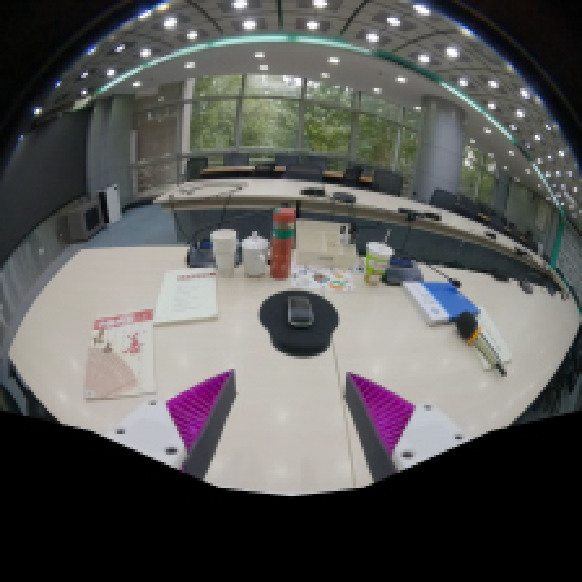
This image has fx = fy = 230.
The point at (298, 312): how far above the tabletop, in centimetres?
Its height is 2.4 cm.
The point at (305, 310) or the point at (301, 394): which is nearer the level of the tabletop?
The point at (301, 394) is lower.
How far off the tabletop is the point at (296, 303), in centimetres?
It's 2.2 cm up.
